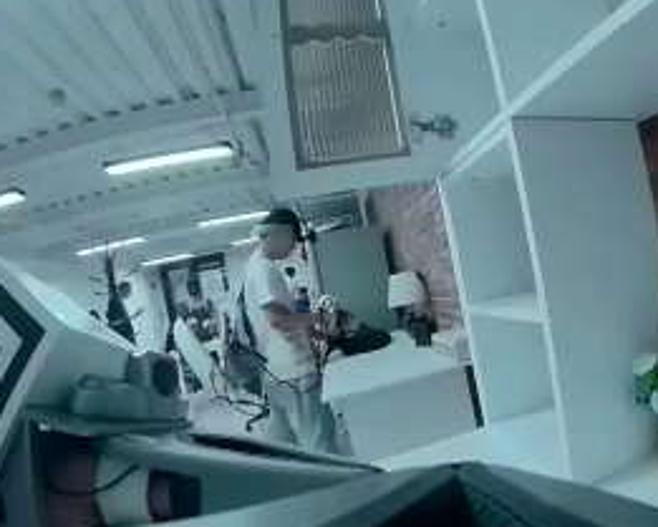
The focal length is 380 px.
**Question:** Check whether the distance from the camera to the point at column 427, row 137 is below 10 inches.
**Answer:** No

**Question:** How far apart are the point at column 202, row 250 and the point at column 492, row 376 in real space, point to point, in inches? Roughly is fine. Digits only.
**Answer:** 161

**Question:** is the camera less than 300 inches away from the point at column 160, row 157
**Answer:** Yes

